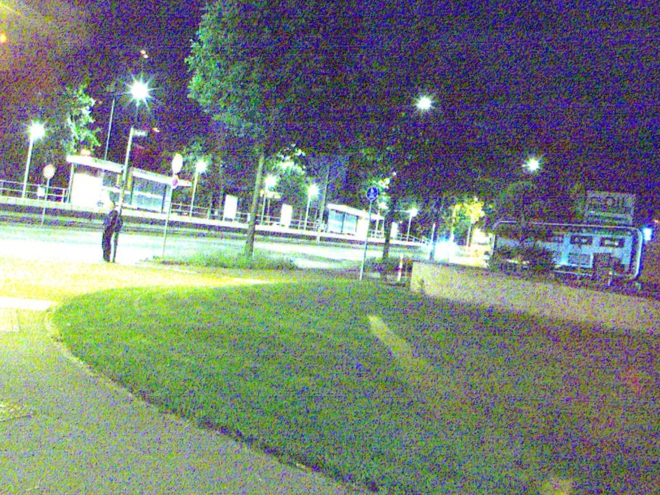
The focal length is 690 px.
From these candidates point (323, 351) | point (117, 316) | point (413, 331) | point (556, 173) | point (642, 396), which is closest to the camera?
point (642, 396)

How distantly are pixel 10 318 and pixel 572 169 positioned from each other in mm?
73412

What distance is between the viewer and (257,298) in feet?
28.6

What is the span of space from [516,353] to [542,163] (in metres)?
58.3

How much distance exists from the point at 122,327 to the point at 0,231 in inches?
816

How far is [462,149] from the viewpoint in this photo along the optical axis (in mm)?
35692

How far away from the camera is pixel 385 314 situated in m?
7.36

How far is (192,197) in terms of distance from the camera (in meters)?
72.2

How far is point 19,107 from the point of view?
2020 inches

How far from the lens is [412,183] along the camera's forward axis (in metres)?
39.4

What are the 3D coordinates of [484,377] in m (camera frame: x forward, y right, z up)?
(5.94, 1.24, -1.02)

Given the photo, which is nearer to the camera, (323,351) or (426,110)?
(323,351)

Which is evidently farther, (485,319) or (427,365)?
(485,319)

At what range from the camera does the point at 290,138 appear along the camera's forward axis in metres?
23.8

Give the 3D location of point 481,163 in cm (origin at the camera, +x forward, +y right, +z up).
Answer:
(4498, 931, 511)

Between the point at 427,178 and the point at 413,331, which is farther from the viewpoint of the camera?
the point at 427,178

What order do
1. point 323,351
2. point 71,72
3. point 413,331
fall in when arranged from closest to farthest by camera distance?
1. point 323,351
2. point 413,331
3. point 71,72

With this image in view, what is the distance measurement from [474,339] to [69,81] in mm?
54741

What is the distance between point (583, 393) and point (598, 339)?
4.33 feet

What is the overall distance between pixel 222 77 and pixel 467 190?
2285 centimetres

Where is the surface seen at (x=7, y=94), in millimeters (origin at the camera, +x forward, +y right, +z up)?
(59919, -29632, 13598)

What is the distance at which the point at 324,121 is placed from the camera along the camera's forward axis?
24945mm

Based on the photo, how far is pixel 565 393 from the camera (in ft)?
18.7
